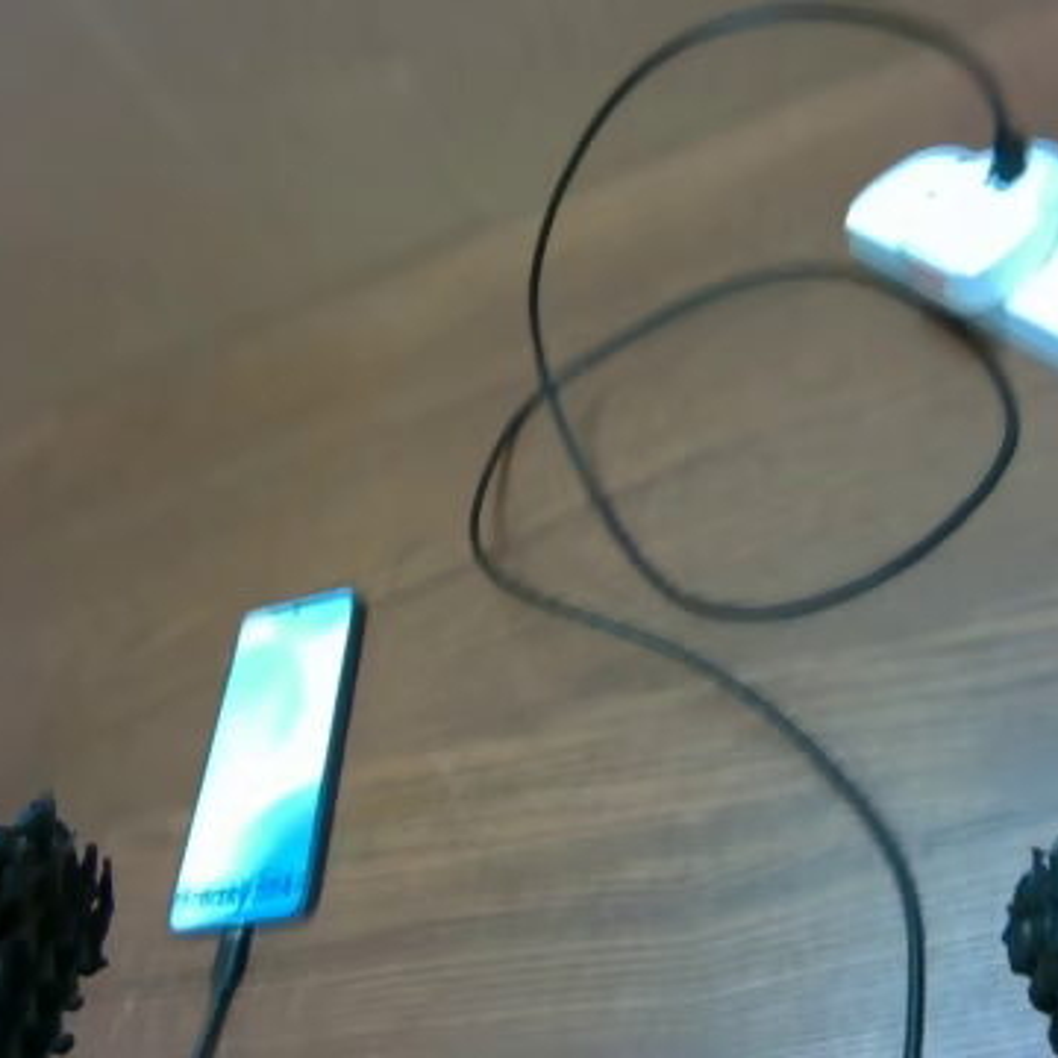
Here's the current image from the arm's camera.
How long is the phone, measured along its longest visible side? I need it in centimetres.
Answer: approx. 15.7 centimetres
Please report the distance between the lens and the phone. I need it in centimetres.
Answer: approx. 40.4 centimetres
